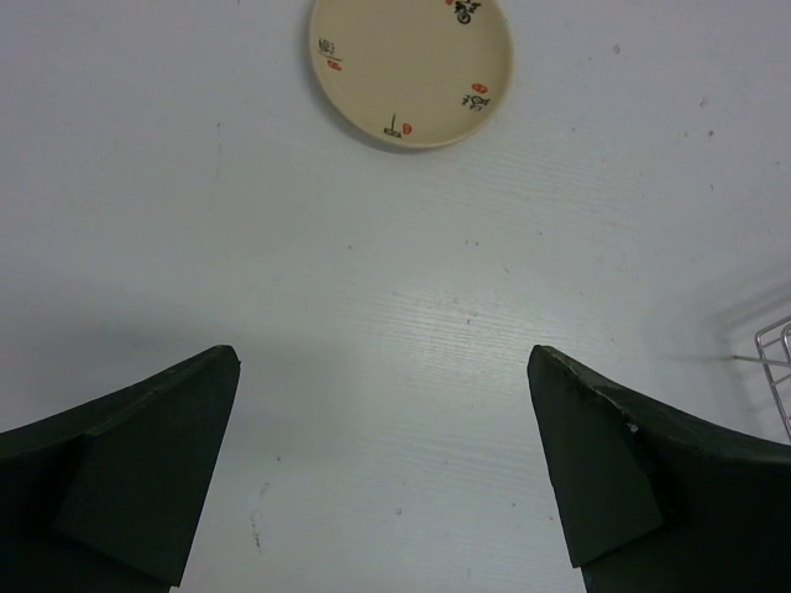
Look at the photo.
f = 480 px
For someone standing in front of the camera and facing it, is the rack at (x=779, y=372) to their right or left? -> left
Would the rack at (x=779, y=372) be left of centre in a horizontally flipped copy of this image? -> yes
